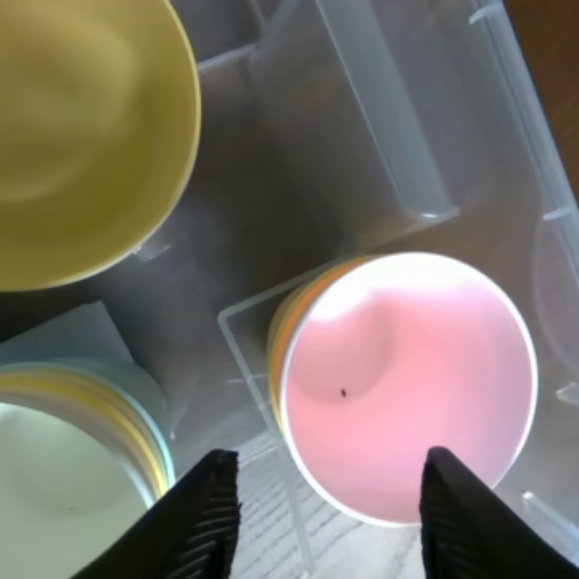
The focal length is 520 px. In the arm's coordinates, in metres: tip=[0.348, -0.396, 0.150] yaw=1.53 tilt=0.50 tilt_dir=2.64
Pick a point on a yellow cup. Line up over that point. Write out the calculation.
Yellow cup: pixel (0, 113)
Spot straight below the gripper: (237, 358)
Gap right in the picture ≈ -0.096 m
Gap up in the picture ≈ 0.101 m
Picture right, in the arm's axes = (cos(yaw), sin(yaw)) = (cos(1.53), sin(1.53)) = (0.041, 0.999)
Picture up, in the arm's axes = (-sin(yaw), cos(yaw)) = (-0.999, 0.041)
Move = gap right × picture right + gap up × picture up = -0.096 × (0.041, 0.999) + 0.101 × (-0.999, 0.041) = (-0.105, -0.092) m
Goal = tip + move = (0.348, -0.396) + (-0.105, -0.092) = (0.243, -0.488) m
Distance to move = √((-0.105)² + (-0.092)²) = 0.140 m
Already lined up (within 0.02 m)? 0.140 ≥ 0.02, so no
